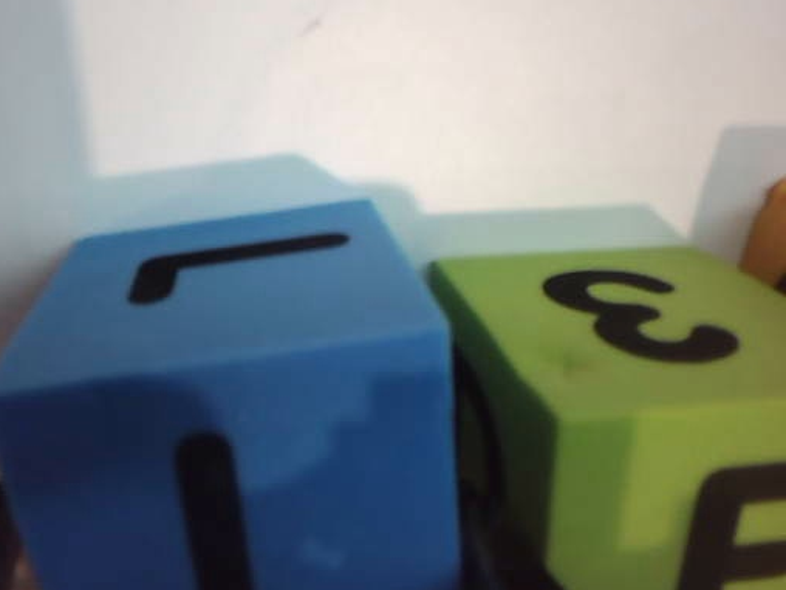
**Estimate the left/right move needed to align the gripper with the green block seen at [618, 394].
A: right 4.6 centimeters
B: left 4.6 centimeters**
A

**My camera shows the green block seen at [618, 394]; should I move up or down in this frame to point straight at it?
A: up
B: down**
A

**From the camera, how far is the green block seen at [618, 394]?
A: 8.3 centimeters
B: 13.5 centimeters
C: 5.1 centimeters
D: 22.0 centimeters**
A

